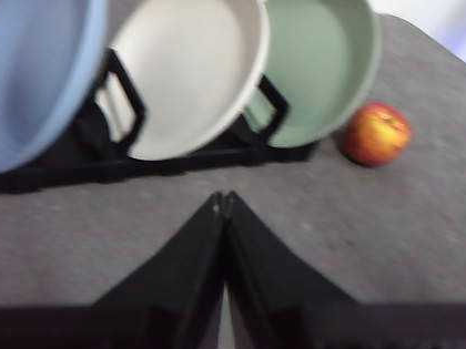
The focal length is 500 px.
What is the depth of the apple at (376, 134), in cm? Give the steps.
True span ~ 7.7 cm
Edges: (355, 161), (395, 110)
Span in the image = sqrt((395 - 355)**2 + (161 - 110)**2) = 65 px
Depth = focal length * true span / span in the image = 500 * 7.7 / 65 = 59.2 cm
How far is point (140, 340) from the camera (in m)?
0.053
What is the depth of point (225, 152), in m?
0.519
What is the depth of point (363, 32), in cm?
50.6
